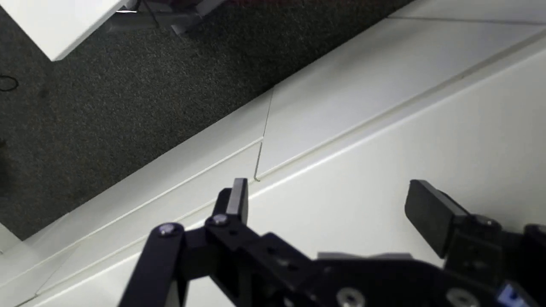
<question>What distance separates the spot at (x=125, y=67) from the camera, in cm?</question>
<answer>123.0 centimetres</answer>
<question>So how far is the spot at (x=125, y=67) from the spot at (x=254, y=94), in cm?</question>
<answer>51.7 centimetres</answer>
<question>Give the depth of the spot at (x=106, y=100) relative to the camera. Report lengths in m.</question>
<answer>1.290 metres</answer>
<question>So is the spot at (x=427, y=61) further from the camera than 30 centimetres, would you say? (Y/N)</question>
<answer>Y</answer>
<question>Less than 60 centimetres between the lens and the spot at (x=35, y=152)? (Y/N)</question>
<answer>N</answer>
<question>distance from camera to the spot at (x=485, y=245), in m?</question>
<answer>0.100 metres</answer>
